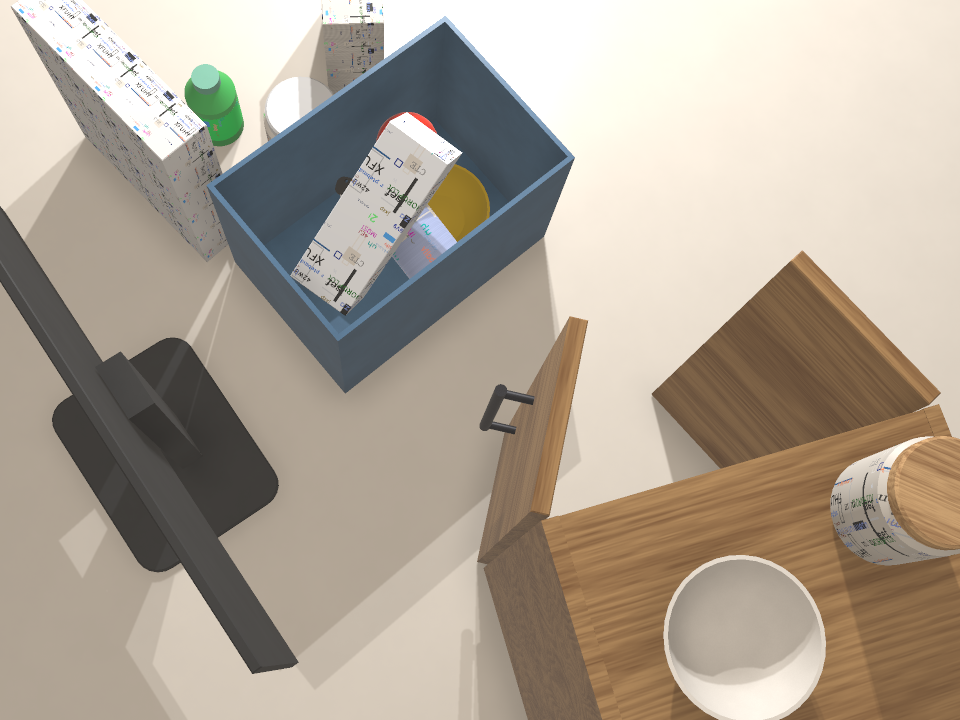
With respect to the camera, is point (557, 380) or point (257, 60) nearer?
point (557, 380)

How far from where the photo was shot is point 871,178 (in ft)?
4.536

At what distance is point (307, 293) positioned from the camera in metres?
1.281

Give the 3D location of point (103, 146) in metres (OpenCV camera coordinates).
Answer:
(-0.419, -0.238, 1.248)

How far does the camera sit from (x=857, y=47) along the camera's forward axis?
142.8 centimetres

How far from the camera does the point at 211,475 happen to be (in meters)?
1.213

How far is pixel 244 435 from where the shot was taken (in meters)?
1.227

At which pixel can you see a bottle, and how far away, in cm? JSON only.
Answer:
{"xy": [215, 103], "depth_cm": 123.6}

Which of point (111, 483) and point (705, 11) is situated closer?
point (111, 483)

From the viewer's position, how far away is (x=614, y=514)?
78.8 centimetres

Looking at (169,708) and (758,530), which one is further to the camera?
(169,708)

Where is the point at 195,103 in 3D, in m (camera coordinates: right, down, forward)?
(-0.314, -0.283, 1.237)

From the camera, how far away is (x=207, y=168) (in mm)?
1100

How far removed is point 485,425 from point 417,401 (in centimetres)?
19.8

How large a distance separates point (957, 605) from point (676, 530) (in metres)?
0.206

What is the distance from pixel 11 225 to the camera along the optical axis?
1.109m

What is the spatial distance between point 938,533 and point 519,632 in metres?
0.467

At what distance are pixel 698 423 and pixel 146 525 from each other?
23.83 inches
